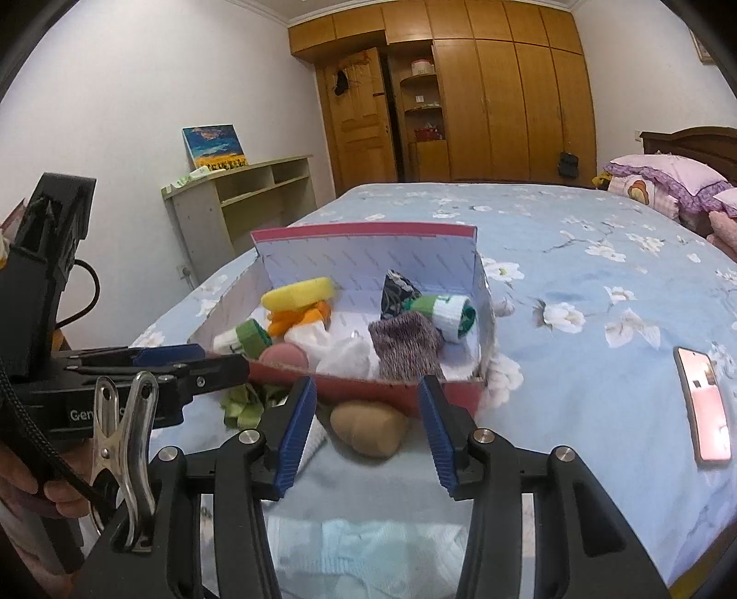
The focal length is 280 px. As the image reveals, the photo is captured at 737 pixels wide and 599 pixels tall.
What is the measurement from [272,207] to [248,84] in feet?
3.741

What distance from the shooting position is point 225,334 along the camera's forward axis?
9.85 inches

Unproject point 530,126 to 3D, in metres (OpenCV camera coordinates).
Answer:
(1.544, -1.751, 1.957)

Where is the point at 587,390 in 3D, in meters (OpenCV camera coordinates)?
(0.184, 0.068, 0.179)

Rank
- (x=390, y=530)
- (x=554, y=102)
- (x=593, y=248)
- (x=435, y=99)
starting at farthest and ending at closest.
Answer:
1. (x=435, y=99)
2. (x=554, y=102)
3. (x=593, y=248)
4. (x=390, y=530)

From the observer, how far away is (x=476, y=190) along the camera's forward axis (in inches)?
39.35

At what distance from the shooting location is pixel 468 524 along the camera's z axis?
5.19 inches

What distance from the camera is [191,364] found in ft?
0.397

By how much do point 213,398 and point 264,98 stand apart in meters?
2.626

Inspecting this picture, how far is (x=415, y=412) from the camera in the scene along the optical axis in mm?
200

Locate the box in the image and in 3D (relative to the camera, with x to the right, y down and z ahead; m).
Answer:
(368, 385), at (0.000, 0.051, 0.188)

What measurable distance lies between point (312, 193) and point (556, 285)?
211.5 cm

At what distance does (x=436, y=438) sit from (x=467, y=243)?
22.9cm

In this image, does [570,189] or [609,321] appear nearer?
[609,321]

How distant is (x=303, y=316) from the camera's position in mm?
286

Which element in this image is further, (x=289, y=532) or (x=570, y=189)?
(x=570, y=189)

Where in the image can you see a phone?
(702,401)

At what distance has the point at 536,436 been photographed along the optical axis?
0.165 m

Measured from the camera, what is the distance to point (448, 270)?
302 millimetres
